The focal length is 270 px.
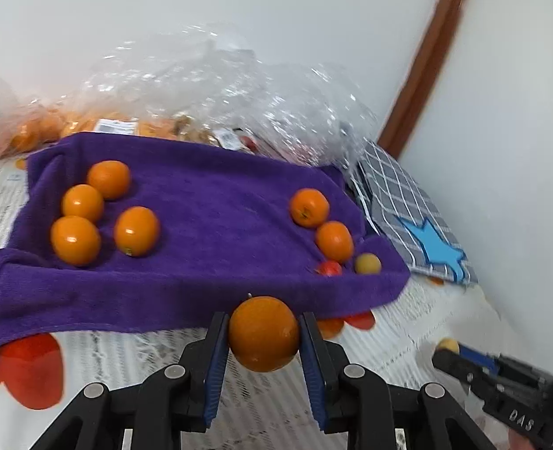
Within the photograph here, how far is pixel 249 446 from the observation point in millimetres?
106

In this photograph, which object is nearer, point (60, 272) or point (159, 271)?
point (60, 272)

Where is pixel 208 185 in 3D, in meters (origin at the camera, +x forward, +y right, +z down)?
(0.296, -0.075, -0.045)

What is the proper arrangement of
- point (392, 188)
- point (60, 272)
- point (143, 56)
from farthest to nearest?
1. point (392, 188)
2. point (143, 56)
3. point (60, 272)

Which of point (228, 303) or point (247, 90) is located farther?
point (247, 90)

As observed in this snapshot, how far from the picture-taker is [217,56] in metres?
0.370

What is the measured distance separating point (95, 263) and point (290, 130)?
34.3cm

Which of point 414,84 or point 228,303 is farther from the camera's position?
point 414,84

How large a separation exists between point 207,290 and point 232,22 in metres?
0.441

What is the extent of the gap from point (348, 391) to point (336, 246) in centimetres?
18.1

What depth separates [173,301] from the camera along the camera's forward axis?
0.450 ft

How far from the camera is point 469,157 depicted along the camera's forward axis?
1.728 feet

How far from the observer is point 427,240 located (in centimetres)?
39.0

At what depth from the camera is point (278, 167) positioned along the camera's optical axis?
34.9 cm

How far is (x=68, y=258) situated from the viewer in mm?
132

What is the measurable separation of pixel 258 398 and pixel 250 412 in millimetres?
10

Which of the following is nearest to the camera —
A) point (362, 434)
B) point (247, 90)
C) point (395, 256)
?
point (362, 434)

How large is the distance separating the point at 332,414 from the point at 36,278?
14.2 centimetres

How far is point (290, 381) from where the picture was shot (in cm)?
14.9

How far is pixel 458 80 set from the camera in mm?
516

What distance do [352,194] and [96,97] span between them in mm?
416

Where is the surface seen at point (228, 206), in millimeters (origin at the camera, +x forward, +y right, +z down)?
(276, -48, -19)

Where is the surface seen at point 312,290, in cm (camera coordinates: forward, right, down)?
(18.0, 2.5, 4.4)
